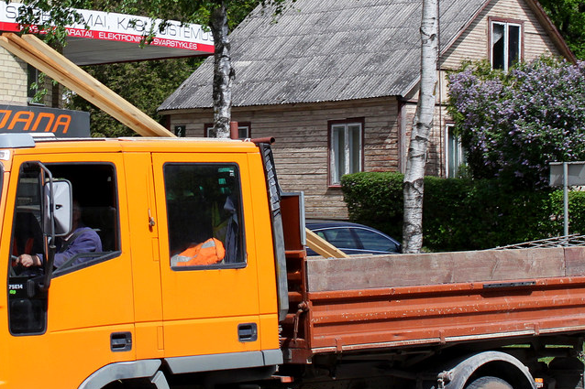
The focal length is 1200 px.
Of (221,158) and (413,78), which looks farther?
(413,78)

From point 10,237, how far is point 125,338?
1.03m

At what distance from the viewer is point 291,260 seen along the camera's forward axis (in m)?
8.61

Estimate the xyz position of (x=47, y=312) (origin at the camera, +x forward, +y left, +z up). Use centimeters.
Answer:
(730, 151, -73)

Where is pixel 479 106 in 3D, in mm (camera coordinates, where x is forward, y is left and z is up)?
(31606, -4823, 2284)

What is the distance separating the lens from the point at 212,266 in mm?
8185

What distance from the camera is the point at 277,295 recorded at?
27.7ft

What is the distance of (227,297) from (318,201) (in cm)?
2899

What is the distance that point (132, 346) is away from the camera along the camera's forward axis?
770 cm

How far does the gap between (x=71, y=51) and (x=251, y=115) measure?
1213cm

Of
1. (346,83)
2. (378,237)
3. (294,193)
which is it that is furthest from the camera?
(346,83)

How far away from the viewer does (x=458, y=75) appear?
33.5 meters

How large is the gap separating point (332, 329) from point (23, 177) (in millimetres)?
2462

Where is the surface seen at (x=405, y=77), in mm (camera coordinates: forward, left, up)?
(34841, -3239, 3372)

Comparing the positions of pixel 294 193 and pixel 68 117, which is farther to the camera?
pixel 68 117

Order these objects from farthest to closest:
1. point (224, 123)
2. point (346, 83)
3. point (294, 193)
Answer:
point (346, 83) → point (224, 123) → point (294, 193)

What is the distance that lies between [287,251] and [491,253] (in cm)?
174

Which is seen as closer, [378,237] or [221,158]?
[221,158]

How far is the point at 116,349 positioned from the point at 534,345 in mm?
3942

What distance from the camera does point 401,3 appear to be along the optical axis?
39.0 m

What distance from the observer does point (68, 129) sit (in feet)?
88.4

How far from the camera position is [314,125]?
1462 inches

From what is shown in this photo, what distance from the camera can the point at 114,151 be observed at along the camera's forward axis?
25.6ft
